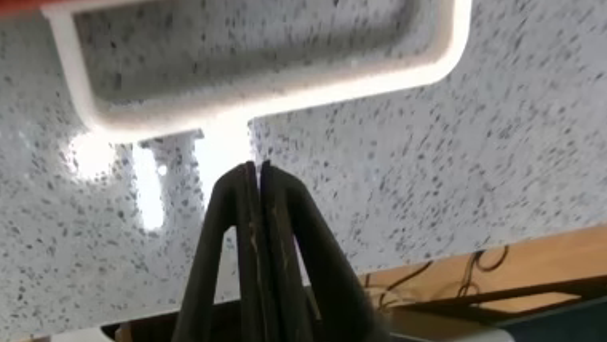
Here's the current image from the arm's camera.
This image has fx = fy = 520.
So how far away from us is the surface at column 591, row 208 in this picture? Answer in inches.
12.5
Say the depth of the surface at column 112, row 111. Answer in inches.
8.0
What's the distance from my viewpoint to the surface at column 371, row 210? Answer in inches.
10.5
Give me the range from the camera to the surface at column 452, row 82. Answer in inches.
10.1
